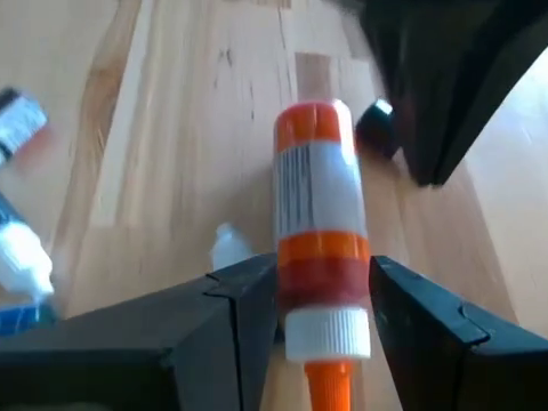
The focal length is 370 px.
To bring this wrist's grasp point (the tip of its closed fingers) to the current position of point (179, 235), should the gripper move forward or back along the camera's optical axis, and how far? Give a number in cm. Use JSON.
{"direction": "forward", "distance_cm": 4.0}

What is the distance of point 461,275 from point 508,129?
0.102 meters

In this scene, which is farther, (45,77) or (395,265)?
(45,77)

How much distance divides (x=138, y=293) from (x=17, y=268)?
3.8cm

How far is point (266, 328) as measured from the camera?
0.086 m

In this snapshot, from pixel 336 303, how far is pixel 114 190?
101mm

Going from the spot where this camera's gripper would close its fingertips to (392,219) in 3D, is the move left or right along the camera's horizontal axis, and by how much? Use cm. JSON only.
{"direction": "right", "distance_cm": 3.7}

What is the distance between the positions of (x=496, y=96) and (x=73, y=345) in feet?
0.416

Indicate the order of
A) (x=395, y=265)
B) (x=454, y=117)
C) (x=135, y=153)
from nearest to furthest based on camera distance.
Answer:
(x=395, y=265), (x=454, y=117), (x=135, y=153)

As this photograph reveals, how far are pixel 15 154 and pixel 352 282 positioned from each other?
144 mm

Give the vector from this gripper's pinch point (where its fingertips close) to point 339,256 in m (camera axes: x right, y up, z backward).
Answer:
(0.004, 0.003, -0.003)

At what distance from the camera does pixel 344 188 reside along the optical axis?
123 mm

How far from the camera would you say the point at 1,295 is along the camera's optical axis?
0.425 ft

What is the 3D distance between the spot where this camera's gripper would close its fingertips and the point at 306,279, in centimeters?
0.7

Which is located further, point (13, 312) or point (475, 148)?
point (475, 148)

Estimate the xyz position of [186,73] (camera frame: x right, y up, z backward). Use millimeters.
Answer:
(-44, 67, -191)

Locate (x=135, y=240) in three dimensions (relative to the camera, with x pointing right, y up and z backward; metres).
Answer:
(-0.053, -0.013, -0.145)

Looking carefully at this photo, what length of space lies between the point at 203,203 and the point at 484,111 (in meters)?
0.110

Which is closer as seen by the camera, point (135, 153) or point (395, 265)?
point (395, 265)

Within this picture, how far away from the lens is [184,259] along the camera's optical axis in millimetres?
144

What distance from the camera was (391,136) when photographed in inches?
6.75

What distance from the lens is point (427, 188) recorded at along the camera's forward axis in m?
0.176

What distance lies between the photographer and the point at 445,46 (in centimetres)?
10.4

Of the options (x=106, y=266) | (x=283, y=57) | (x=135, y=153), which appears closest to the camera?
(x=106, y=266)

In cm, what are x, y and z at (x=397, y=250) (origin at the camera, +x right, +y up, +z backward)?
(5.3, -1.9, -15.7)

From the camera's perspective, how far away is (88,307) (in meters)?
0.131

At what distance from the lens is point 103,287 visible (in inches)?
5.32
